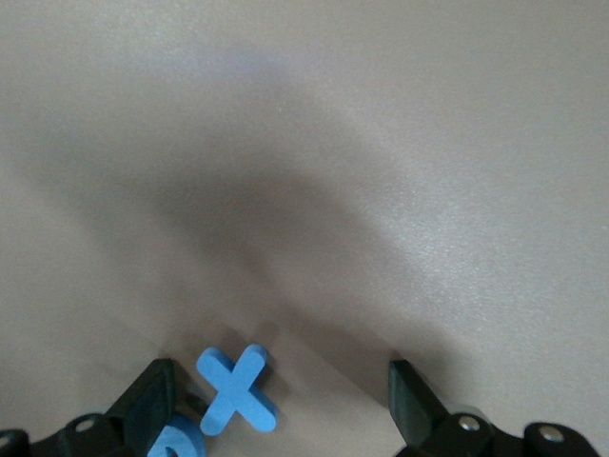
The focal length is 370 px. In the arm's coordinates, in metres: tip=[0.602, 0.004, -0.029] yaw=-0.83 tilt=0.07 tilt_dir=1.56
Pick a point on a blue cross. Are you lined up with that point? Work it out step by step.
Blue cross: pixel (233, 380)
Going straight down, the gripper lands at: (282, 364)
Gap right in the image ≈ -0.014 m
Gap up in the image ≈ 0.007 m (as if seen from straight overhead; perspective puts the point's pixel below the landing spot)
Image right, in the arm's axes = (cos(yaw), sin(yaw)) = (cos(-0.83), sin(-0.83)) = (0.675, -0.738)
Image up, in the arm's axes = (-sin(yaw), cos(yaw)) = (0.738, 0.675)
Move = gap right × image right + gap up × image up = -0.014 × (0.675, -0.738) + 0.007 × (0.738, 0.675) = (-0.004, 0.015) m
New position = tip + move = (0.602, 0.004) + (-0.004, 0.015) = (0.598, 0.019) m
Length of the move = √((-0.004)² + 0.015²) = 0.016 m
Lined up (within 0.02 m)? 0.016 < 0.02, so yes
